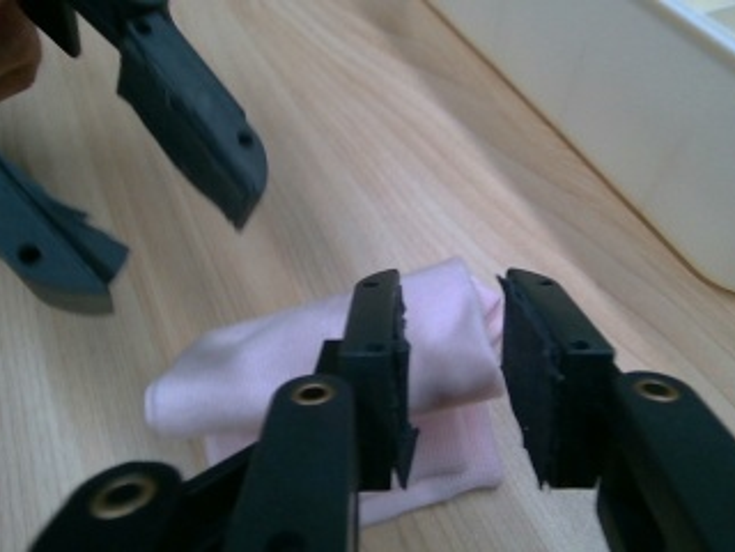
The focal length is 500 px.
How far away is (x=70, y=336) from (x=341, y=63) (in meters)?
0.181

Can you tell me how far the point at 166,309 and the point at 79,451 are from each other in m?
0.050

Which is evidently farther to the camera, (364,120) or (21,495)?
(364,120)

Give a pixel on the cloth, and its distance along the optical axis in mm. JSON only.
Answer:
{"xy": [304, 355], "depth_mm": 112}

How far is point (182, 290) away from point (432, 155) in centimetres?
11.9

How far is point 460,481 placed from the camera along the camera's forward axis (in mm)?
140

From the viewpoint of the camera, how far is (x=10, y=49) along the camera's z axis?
0.159 meters

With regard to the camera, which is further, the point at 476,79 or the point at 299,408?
the point at 476,79

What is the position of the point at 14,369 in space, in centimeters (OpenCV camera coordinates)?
(-10.9, 2.9, 16.5)

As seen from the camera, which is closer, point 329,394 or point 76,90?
point 329,394

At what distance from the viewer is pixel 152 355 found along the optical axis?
167 millimetres

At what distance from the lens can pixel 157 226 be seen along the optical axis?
199 mm

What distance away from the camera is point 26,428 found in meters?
0.154

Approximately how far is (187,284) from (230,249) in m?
0.020

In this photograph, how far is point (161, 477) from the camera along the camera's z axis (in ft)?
0.189

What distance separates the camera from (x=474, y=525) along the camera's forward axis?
136 mm

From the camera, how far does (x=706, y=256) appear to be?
6.95 inches

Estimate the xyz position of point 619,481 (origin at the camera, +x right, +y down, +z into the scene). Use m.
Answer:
(0.032, 0.026, 0.061)
